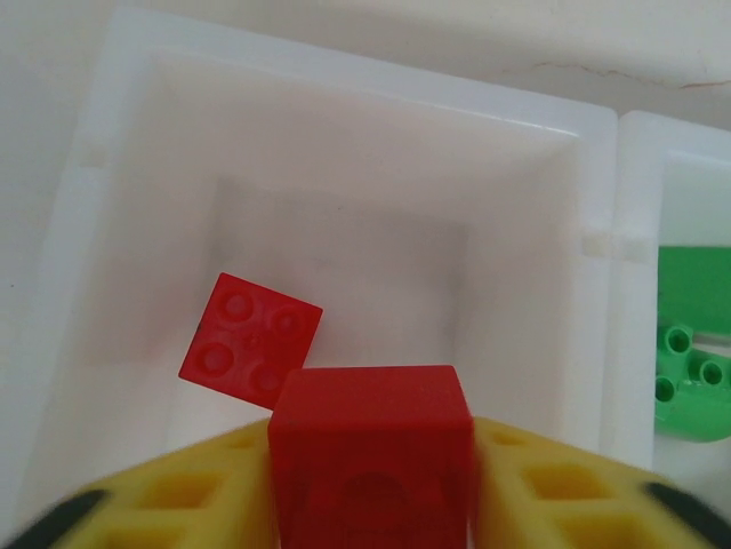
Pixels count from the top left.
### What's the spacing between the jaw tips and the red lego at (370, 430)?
2.5 centimetres

